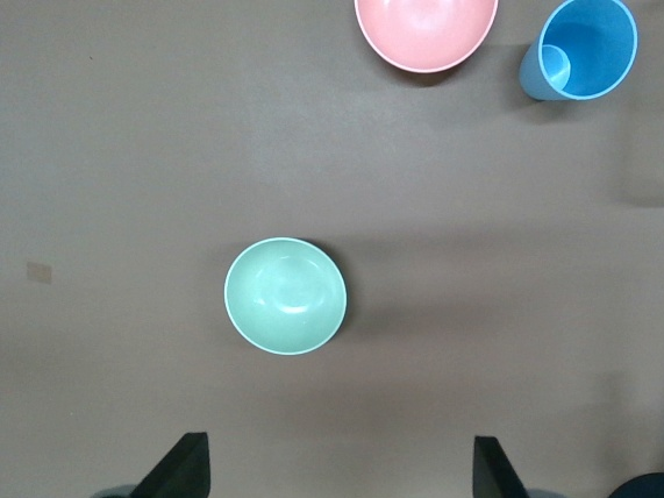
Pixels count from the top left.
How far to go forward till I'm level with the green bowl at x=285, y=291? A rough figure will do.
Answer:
38 cm
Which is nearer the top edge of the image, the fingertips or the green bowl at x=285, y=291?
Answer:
The green bowl at x=285, y=291
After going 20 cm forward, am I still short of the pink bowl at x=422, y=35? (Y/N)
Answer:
Y
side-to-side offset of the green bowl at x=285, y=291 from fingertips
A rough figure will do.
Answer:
9 cm left
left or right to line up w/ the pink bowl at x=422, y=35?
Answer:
Right
